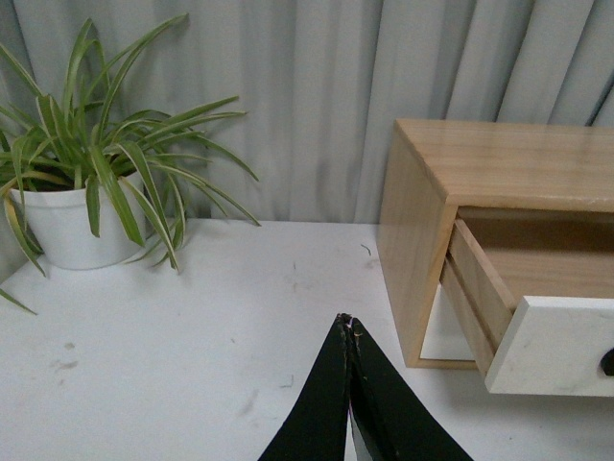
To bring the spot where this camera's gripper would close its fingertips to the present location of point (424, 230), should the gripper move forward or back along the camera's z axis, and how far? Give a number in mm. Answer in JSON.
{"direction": "forward", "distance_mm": 273}

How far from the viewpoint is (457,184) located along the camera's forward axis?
33.2cm

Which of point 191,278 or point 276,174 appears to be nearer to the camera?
point 191,278

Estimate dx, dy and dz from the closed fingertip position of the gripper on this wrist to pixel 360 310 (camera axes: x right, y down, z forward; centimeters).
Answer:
(6.2, 7.8, 41.0)

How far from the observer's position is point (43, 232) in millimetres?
517

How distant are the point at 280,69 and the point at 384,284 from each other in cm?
35.5

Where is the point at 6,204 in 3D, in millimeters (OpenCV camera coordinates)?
(-379, -40, 478)

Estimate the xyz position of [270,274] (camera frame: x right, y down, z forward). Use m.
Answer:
(-0.055, 0.057, 0.573)

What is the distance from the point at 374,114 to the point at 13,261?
57.1cm

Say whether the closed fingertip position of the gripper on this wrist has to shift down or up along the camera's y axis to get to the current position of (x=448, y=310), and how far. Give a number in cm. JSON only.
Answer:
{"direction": "down", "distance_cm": 5.3}

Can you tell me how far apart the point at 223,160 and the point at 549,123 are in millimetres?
514

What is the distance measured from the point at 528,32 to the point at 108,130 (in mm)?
622

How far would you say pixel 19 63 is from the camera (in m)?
0.492

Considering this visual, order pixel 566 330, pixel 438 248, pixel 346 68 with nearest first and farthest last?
pixel 566 330 → pixel 438 248 → pixel 346 68

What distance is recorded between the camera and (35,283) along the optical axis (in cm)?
53.0

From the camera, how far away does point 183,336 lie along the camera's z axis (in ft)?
1.511

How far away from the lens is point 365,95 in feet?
1.909

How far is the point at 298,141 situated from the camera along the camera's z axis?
0.622m

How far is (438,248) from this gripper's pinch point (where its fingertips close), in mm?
265

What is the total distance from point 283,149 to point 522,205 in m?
0.405

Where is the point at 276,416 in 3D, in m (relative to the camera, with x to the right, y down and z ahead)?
(-0.029, 0.175, 0.371)

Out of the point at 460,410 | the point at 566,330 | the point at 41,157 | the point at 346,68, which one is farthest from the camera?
the point at 346,68

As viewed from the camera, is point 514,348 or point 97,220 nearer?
point 514,348

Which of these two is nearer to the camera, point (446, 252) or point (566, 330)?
point (566, 330)

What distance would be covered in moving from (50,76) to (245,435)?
56.3 centimetres

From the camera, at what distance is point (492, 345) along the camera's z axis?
26.0 cm

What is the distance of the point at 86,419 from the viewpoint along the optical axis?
1.190 feet
